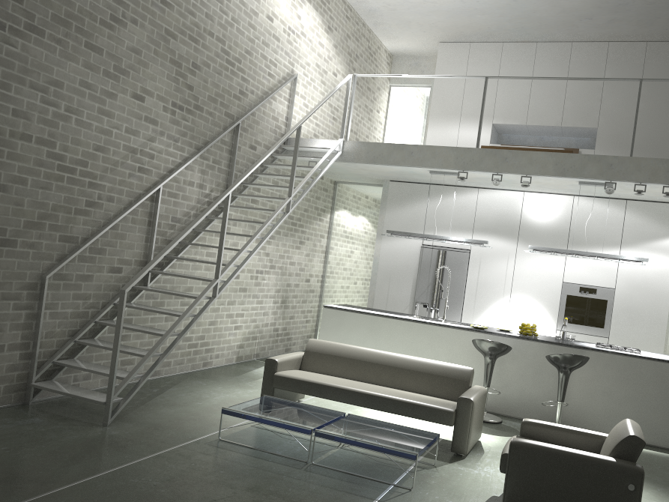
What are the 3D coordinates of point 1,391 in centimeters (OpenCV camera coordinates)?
(-278, 117, 547)

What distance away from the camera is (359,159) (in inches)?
368

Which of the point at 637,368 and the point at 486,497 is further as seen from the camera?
the point at 637,368

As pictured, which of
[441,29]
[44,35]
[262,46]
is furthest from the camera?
[441,29]

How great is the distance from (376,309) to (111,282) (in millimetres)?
4175

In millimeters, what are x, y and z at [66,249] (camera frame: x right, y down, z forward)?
(-2430, -10, 5969)

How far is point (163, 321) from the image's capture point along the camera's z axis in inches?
295

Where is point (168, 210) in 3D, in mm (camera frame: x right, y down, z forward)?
(-1837, -445, 7339)

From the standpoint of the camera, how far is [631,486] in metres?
4.23

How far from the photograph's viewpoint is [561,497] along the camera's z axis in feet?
14.3

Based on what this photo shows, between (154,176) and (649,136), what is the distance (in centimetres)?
850

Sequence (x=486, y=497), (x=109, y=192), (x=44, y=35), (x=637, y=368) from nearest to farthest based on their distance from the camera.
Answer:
1. (x=486, y=497)
2. (x=44, y=35)
3. (x=109, y=192)
4. (x=637, y=368)

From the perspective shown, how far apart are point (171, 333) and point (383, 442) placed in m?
2.24

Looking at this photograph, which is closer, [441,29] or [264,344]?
[264,344]

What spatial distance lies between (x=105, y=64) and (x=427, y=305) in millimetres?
6070

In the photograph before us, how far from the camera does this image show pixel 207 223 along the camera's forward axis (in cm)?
804

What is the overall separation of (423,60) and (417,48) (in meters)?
0.46

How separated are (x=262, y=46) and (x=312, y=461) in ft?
19.0

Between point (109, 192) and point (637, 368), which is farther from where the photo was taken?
point (637, 368)

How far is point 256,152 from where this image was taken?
903cm

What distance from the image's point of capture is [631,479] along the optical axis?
4230mm

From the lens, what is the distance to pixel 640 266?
30.6 feet

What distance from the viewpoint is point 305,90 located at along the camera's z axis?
10213mm
